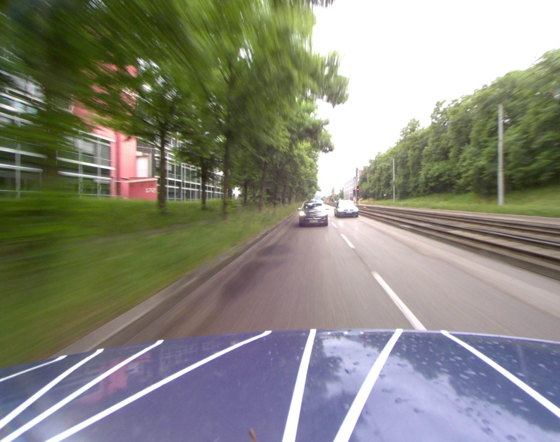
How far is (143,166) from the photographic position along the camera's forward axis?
149ft

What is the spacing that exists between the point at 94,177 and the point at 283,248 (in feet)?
110

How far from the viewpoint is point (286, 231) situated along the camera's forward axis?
14.2 m

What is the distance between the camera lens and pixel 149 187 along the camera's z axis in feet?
135

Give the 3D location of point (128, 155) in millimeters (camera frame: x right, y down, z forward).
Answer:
(-23334, -10398, 43020)

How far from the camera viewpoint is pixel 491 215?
22980 mm

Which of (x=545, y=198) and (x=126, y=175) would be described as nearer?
(x=545, y=198)

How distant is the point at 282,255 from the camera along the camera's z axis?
25.9 ft

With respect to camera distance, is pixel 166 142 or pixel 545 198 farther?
pixel 545 198

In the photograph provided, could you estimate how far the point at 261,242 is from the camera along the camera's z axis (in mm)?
9927

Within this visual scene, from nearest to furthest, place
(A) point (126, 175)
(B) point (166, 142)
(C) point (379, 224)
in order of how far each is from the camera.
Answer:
1. (C) point (379, 224)
2. (B) point (166, 142)
3. (A) point (126, 175)

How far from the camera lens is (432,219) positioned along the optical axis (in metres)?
17.2

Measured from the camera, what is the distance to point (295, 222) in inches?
754

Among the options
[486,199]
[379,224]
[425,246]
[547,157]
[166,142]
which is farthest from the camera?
[486,199]

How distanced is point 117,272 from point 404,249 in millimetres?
7294

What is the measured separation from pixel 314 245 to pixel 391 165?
63.6 meters

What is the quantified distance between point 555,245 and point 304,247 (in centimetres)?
817

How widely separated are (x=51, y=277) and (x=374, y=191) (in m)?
79.3

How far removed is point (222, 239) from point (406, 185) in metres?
55.9

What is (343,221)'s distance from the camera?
1831 centimetres

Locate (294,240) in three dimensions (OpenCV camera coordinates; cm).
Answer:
(69, 80, 1055)

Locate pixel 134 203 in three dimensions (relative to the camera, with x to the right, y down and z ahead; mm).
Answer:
(-9885, -1257, 19163)

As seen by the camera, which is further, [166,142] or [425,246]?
[166,142]
